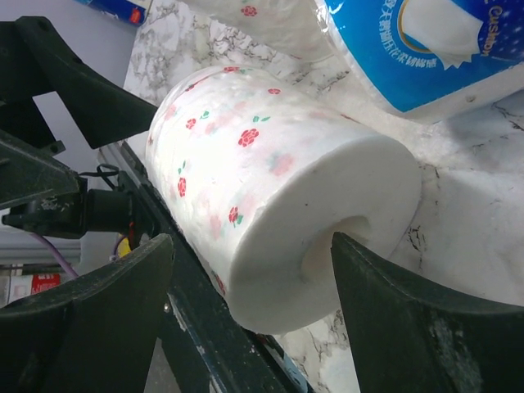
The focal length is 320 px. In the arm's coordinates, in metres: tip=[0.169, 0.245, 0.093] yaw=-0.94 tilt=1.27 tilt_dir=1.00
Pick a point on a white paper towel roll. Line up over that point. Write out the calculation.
White paper towel roll: pixel (260, 171)
Spot straight below the gripper: (251, 240)
Error right in the picture ≈ 0.035 m
Error up in the picture ≈ 0.020 m
Picture right, in the arm's axes = (cos(yaw), sin(yaw)) = (cos(-0.94), sin(-0.94)) = (0.590, -0.808)
Picture up, in the arm's axes = (-sin(yaw), cos(yaw)) = (0.808, 0.590)
Move = error right × picture right + error up × picture up = 0.035 × (0.590, -0.808) + 0.020 × (0.808, 0.590) = (0.037, -0.016) m
Goal = tip + move = (0.169, 0.245) + (0.037, -0.016) = (0.206, 0.229) m
Length of the move = √(0.037² + (-0.016)²) = 0.040 m
Already lined up (within 0.02 m)? 0.040 ≥ 0.02, so no
